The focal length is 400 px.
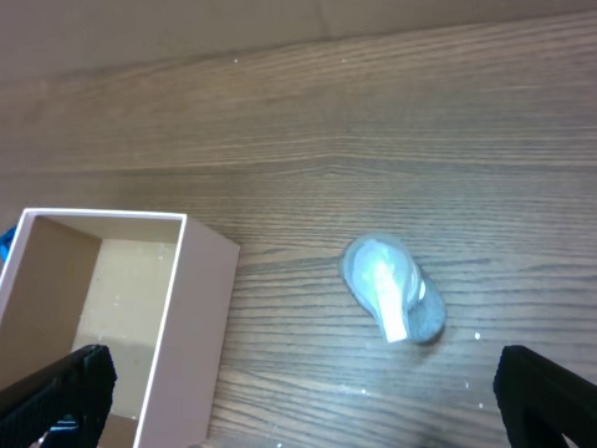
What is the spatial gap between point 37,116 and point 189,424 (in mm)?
506

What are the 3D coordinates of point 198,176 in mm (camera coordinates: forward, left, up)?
(468, 116, 56)

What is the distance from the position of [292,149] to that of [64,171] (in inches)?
12.71

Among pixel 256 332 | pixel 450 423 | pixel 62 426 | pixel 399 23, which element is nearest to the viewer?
pixel 62 426

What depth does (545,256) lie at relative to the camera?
0.34m

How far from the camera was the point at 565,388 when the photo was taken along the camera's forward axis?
7.1 centimetres

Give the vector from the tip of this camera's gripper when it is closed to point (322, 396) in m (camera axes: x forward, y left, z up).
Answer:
(0.258, -0.021, -0.116)

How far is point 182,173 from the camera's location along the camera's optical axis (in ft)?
1.56

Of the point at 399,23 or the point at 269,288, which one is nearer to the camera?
the point at 269,288

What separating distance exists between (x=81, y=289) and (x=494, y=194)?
1.449 ft

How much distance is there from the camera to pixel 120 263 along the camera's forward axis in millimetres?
459

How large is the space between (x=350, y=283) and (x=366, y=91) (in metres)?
0.29

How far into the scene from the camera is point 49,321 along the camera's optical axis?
0.41 m

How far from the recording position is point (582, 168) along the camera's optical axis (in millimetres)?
349

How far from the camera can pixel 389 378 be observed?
1.120 feet

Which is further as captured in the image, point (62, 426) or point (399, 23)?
point (399, 23)

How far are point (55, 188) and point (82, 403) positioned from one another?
0.53 meters

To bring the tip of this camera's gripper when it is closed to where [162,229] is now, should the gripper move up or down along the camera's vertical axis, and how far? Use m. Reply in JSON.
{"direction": "up", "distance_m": 0.029}

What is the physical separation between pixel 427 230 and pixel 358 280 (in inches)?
7.25

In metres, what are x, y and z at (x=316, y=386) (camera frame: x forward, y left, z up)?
(0.357, -0.016, -0.144)

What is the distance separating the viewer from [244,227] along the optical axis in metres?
0.43

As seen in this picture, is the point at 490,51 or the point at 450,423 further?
the point at 490,51

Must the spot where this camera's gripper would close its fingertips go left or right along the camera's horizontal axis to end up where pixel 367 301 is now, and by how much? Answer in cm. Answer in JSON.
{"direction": "right", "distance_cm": 3.6}

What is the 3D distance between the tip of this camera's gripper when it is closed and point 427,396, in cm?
27.8

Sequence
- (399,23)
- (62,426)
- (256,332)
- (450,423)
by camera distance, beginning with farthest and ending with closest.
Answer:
1. (399,23)
2. (256,332)
3. (450,423)
4. (62,426)

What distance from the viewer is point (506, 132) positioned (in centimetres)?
37.8

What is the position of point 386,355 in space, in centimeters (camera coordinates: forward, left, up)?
(34.8, -7.6, -11.3)
